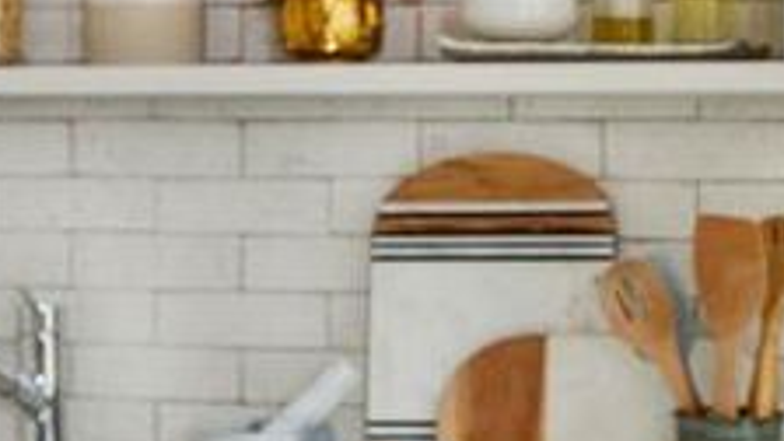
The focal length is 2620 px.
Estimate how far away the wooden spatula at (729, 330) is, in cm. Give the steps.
Edges: (729, 215), (729, 419)
Actual span parallel to the image plane ≈ 23.3 cm
Span in the image = 419 − 215 = 204 px
Depth = focal length × actual span ÷ span in the image = 2620 × 23.3 ÷ 204 = 299.2 cm
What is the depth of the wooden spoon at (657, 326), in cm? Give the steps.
Edges: (619, 255), (690, 415)
Actual span parallel to the image plane ≈ 20.6 cm
Span in the image = √((690 − 619)² + (415 − 255)²) = 175 px
Depth = focal length × actual span ÷ span in the image = 2620 × 20.6 ÷ 175 = 308.4 cm
